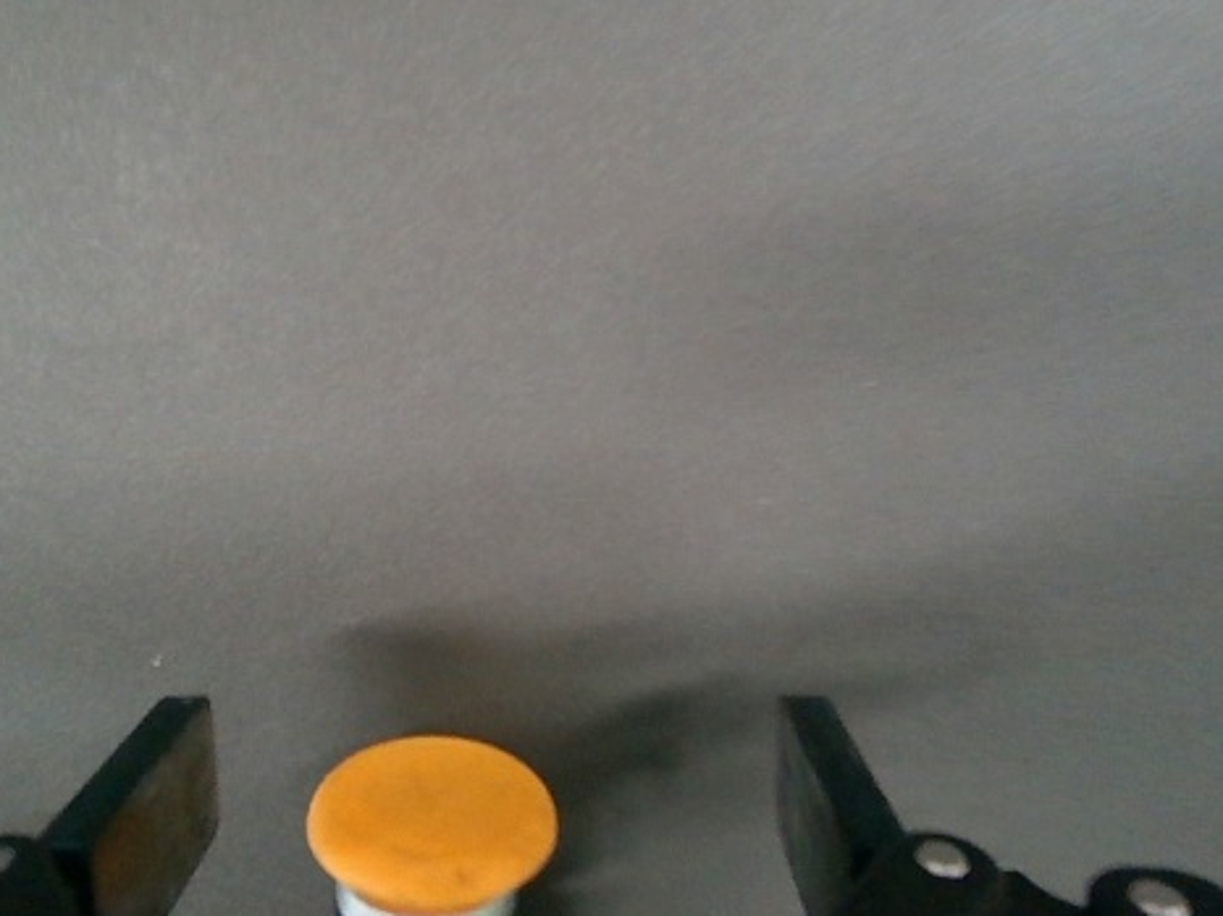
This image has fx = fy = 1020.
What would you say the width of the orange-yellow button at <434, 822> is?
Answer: 1.5 inches.
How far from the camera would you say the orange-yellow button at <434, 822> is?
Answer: 6.2 inches.
